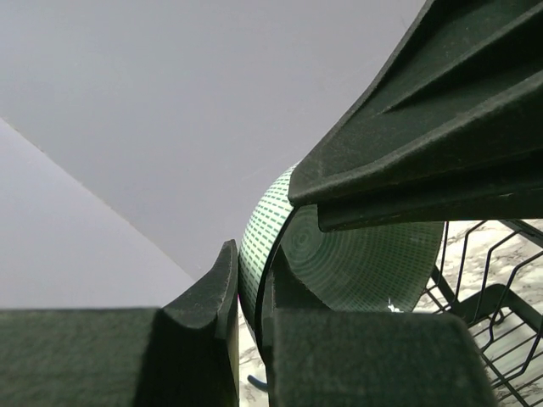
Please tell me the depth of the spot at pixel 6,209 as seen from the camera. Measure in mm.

Depth: 537 mm.

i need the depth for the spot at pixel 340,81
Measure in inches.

That's 20.8 in.

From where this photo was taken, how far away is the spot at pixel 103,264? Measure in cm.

Roughly 63.9 cm from the viewpoint.

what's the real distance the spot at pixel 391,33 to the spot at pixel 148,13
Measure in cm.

Just about 36.2 cm.

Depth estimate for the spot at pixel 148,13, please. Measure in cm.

I'd say 49.8 cm.

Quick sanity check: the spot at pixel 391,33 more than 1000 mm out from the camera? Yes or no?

No

